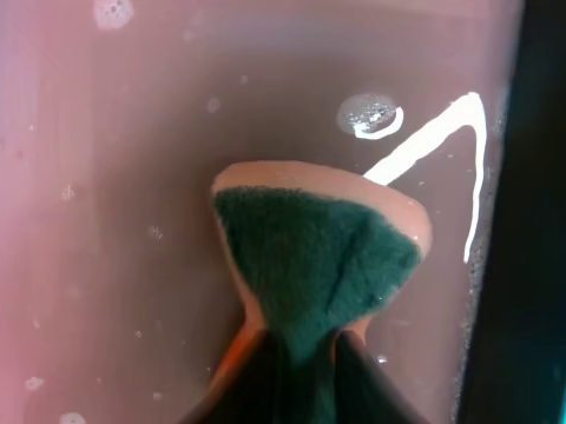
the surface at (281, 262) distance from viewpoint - 9.1 centimetres.
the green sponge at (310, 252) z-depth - 9.1 centimetres.
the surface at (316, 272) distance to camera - 9.0 centimetres.
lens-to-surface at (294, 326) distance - 9.0 centimetres.
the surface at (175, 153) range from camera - 12.8 centimetres.
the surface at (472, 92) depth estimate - 11.9 centimetres.
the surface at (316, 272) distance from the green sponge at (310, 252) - 0.5 centimetres.
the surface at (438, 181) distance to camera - 12.3 centimetres.
